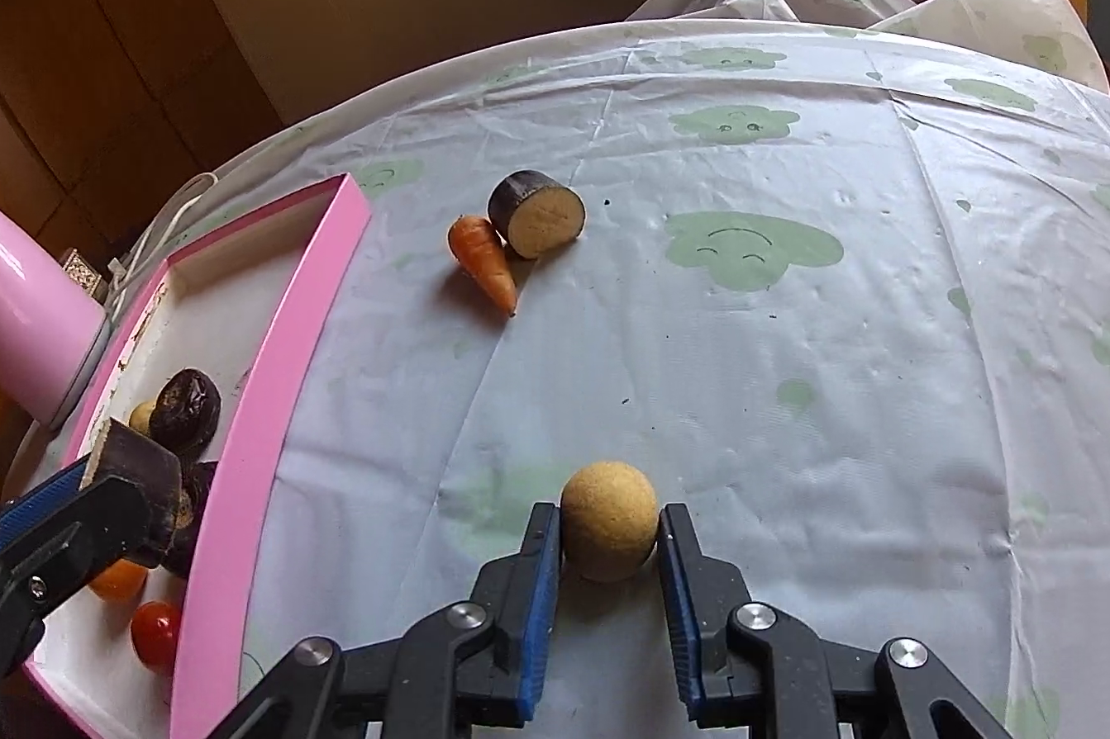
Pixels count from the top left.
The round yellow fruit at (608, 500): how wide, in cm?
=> It's about 2.2cm across.
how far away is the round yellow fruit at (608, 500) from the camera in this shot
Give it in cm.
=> Its depth is about 11.1cm.
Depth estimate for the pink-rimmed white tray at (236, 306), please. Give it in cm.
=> About 24.1cm.
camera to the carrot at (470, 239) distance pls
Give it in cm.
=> Looks like 19.3cm.
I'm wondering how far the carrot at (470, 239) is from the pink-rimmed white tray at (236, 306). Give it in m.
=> My estimate is 0.172m.
